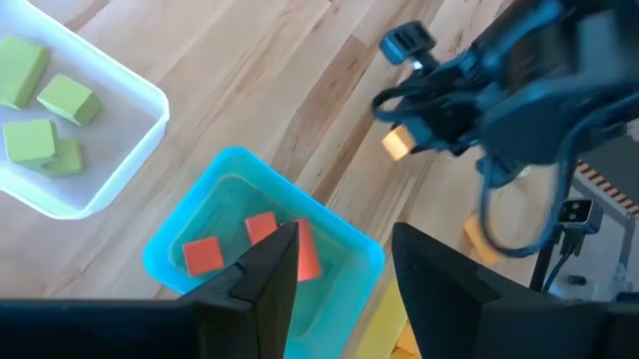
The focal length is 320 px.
<question>If a tool sweeps the orange block near <203, 253> leftward in the camera image, does the orange block near <203, 253> get closer to the red block near <310, 267>?</question>
<answer>No.</answer>
<question>If the picture were mirrored horizontally, on which side of the red block near <310, 267> would the orange block near <203, 253> show up, left or right?</question>
<answer>Right.</answer>
